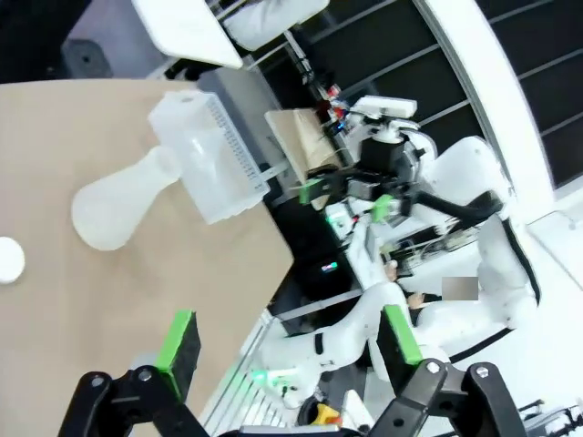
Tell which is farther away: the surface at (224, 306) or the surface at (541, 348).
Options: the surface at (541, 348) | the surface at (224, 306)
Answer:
the surface at (541, 348)
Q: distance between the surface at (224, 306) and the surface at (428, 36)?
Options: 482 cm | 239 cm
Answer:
482 cm
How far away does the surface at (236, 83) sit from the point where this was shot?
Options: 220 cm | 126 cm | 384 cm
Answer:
384 cm
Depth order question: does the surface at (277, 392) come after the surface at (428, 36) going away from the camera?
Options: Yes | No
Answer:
No
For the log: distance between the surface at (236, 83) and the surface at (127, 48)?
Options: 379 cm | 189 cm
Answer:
189 cm
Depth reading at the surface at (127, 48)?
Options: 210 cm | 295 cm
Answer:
210 cm
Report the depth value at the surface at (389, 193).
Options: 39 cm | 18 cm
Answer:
39 cm
